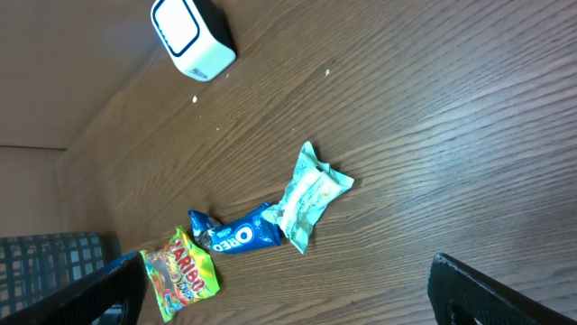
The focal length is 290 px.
Tell me how far into the scene the surface at 320,282 sits, measured from the camera. A rough figure will do. Say it as you would aloud. Fifteen inches
Tell me how far into the scene the surface at 471,78 sits, measured from the camera. A rough figure will do. Say it as you would aloud. Eleven inches
Tell me how far into the scene the surface at 426,164 sits, measured from the camera. A rough figure will do. Say it as you would aloud. Twelve inches
Tell me how far into the scene the surface at 322,123 sits, measured from the camera. A rough figure will do. Say it as you would aloud. Fifteen inches
